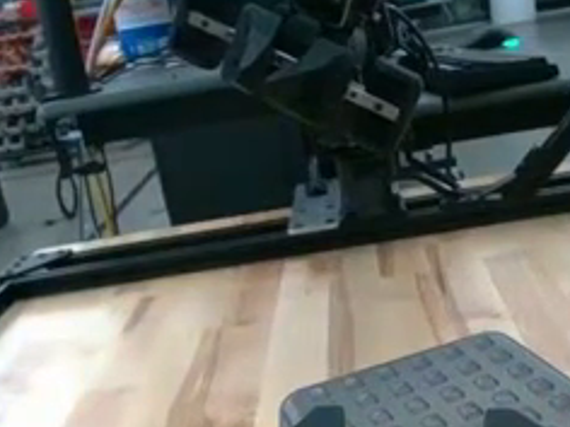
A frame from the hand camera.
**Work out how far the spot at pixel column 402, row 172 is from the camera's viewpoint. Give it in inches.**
31.3 inches

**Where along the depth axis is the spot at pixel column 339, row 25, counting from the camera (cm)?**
57.9 centimeters

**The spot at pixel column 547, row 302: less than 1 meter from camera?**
Yes

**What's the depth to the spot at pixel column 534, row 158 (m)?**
0.745 meters

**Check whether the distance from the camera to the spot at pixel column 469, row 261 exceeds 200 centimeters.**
No

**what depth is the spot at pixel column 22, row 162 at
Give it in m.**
5.326 meters

